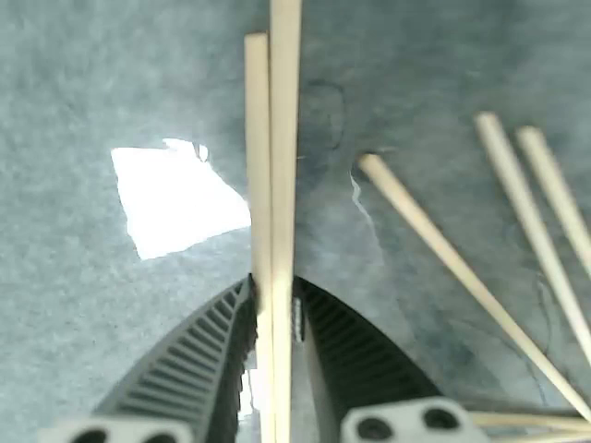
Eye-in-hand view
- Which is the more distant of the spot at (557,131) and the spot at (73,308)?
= spot at (73,308)
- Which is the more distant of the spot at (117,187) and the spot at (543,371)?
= spot at (543,371)
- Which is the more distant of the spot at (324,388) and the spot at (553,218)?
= spot at (553,218)
